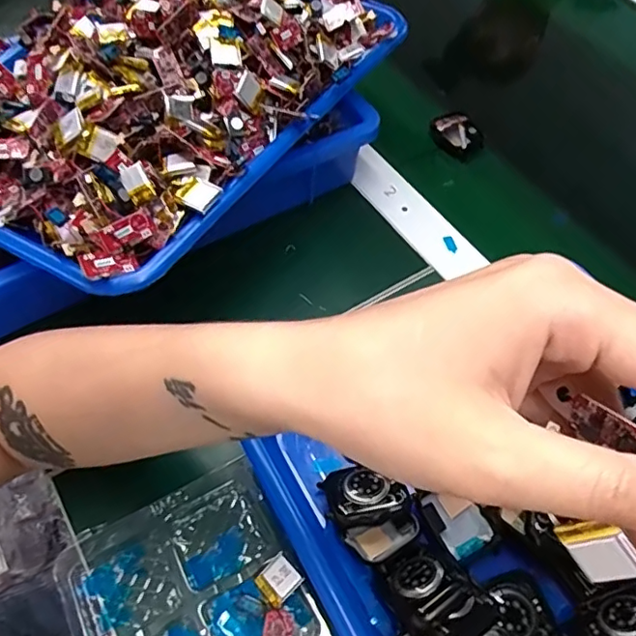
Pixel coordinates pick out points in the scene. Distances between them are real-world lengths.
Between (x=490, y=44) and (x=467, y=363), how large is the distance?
57.20 inches

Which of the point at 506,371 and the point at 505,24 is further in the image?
the point at 505,24

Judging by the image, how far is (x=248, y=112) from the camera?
361 mm

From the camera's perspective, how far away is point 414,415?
0.14 meters

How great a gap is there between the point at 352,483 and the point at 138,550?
127mm

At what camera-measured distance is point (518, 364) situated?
142mm

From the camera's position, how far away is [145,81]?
353 millimetres

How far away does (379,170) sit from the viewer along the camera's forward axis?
0.45 metres

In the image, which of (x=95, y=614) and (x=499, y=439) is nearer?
(x=499, y=439)

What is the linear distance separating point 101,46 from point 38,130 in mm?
74

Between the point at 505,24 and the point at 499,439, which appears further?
the point at 505,24

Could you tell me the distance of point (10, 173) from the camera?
1.179 ft

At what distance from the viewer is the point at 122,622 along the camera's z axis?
289 millimetres

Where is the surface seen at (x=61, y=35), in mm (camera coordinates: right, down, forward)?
(-173, -190, 383)

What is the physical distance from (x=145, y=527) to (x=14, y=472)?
74 mm

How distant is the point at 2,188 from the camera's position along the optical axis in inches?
14.10

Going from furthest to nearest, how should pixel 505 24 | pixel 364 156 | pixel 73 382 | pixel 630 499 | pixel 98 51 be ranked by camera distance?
pixel 505 24
pixel 364 156
pixel 98 51
pixel 73 382
pixel 630 499

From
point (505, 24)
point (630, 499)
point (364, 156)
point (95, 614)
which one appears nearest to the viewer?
point (630, 499)

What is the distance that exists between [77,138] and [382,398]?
267mm

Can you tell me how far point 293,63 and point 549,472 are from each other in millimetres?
334

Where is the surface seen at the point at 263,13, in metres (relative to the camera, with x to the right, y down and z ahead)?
(-0.037, -0.206, 0.388)

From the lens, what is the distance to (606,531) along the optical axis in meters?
0.16

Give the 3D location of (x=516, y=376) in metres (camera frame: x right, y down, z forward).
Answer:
(0.051, 0.015, 0.144)
